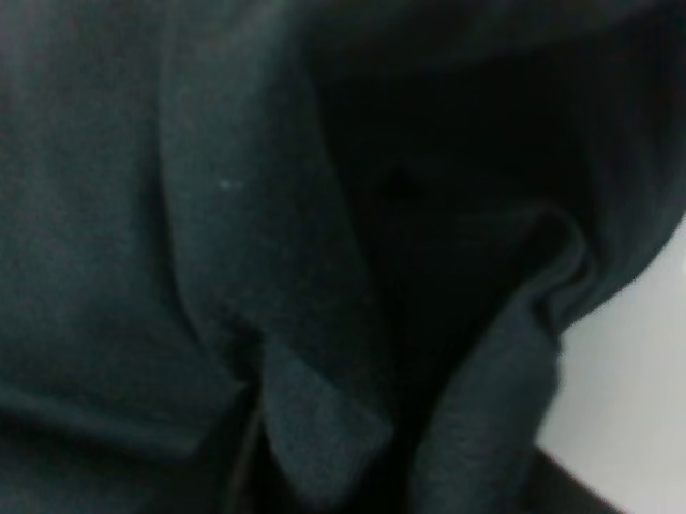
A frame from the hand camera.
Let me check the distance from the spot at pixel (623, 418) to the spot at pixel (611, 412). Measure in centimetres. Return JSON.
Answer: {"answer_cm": 0.2}
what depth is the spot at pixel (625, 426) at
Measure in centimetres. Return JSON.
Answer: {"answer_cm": 11.2}
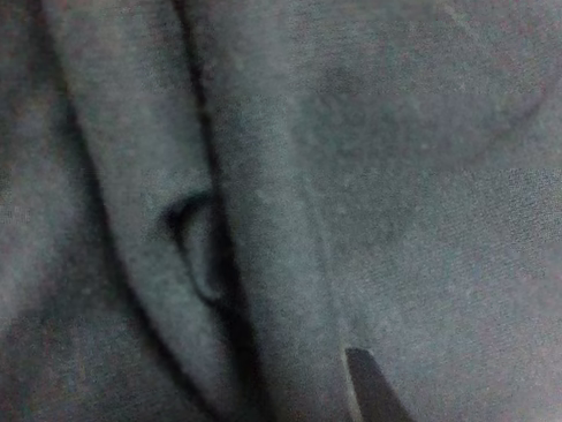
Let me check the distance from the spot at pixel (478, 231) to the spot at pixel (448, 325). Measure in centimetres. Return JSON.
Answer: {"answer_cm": 1.8}
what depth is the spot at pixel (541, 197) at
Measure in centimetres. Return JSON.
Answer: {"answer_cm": 13.3}
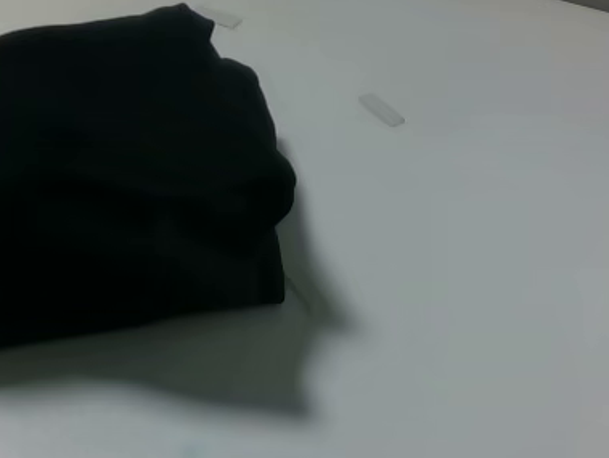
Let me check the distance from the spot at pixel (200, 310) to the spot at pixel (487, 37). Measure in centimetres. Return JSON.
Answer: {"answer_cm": 29.5}
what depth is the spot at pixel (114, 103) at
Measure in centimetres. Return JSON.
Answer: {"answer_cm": 44.5}
